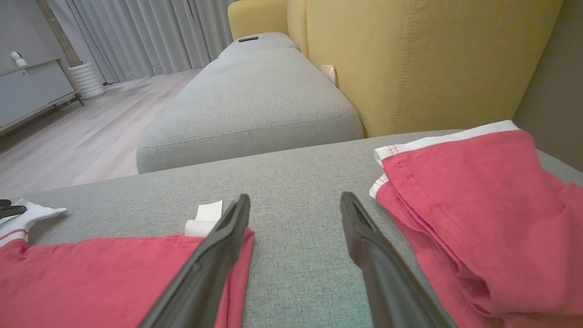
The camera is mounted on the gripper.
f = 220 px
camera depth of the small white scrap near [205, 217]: 22.2cm
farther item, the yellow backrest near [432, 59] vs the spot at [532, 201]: the yellow backrest near [432, 59]
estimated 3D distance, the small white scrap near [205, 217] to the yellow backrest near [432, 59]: 45.0cm
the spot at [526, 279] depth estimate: 10.6cm
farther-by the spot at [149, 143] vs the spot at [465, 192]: 35.5cm
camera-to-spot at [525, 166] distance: 16.6cm
